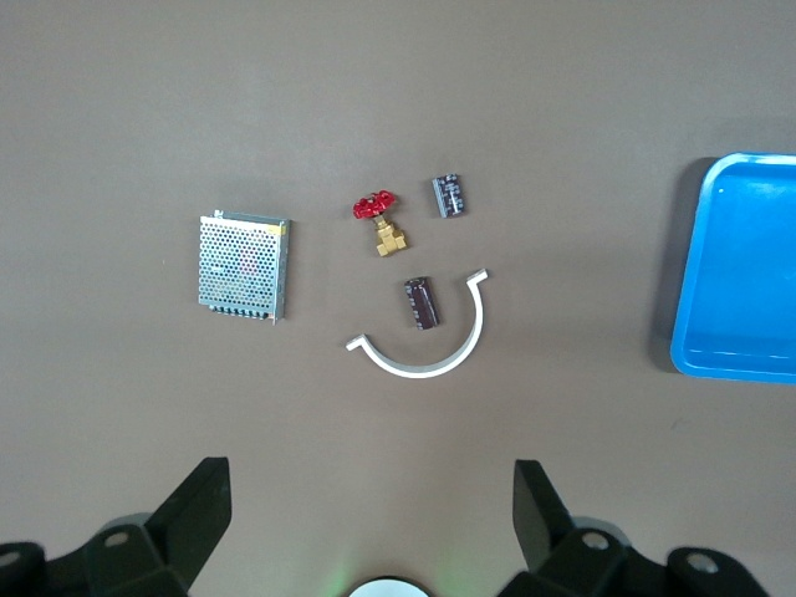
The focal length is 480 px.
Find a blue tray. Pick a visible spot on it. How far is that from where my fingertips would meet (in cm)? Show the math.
Where the fingertips would meet: at (371, 486), depth: about 16.4 cm
Blue tray: at (736, 311), depth: about 59.3 cm
Forward = object depth - fingertip depth = 59.3 - 16.4 = 42.9 cm
Right of the fingertips: about 42.6 cm
Down from the fingertips: about -5.3 cm
Total distance = sqrt(forward^2 + right^2 + down^2) = sqrt(42.9^2 + 42.6^2 + (-5.3)^2) = 60.7 cm
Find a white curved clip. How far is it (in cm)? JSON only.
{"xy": [416, 372], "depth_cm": 62.0}
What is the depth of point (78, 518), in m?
0.726
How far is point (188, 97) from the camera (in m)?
0.582
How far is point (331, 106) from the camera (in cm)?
57.3
